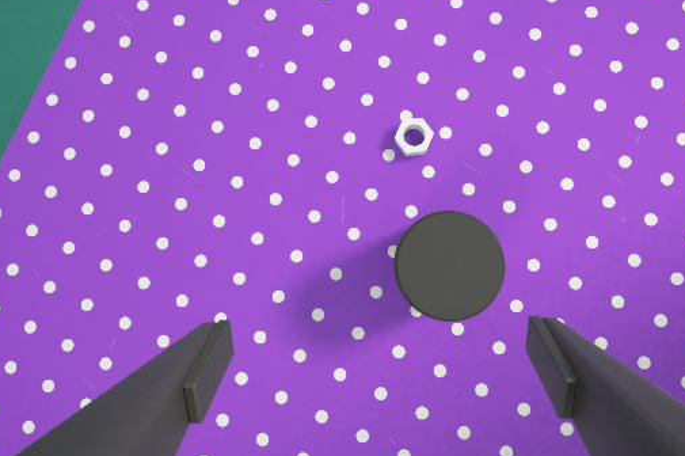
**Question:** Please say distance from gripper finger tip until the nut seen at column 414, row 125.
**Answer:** 186 mm away.

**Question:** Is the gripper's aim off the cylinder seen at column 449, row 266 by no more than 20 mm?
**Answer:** No.

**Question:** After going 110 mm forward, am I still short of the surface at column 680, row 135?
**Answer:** Yes.

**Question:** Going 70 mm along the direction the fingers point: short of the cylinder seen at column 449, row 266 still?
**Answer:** Yes.

